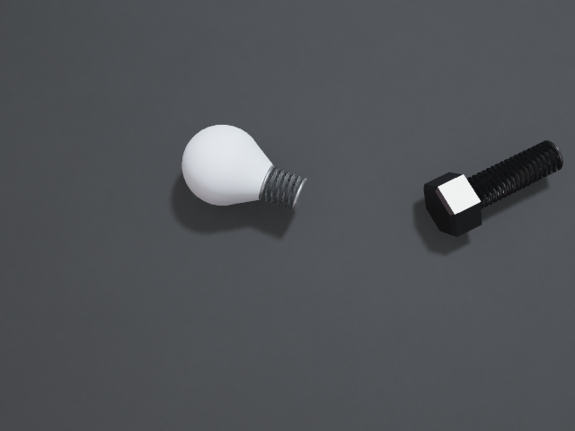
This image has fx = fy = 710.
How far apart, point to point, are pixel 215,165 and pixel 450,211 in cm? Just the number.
10
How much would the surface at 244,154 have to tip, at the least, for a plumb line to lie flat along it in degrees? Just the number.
56
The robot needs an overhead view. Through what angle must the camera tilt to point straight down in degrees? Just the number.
20
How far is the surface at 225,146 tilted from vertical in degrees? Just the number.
82
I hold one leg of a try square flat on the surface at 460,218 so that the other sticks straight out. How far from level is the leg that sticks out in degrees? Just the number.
30
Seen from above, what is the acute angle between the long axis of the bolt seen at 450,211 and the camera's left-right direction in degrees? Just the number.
27
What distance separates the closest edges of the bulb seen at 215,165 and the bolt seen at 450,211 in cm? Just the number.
5
